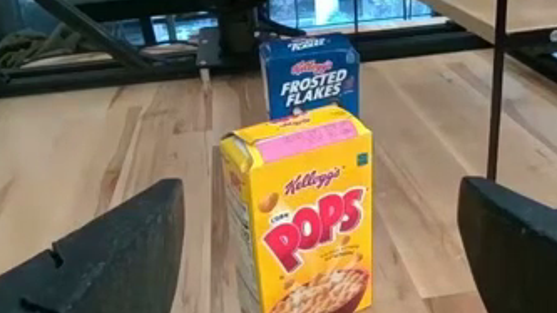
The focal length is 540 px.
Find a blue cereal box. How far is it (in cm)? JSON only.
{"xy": [308, 64], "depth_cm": 42.4}
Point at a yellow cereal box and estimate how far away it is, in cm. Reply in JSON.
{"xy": [296, 158], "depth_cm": 27.1}
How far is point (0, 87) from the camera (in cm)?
74.2
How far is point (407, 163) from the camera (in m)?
0.495
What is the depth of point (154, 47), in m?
0.866
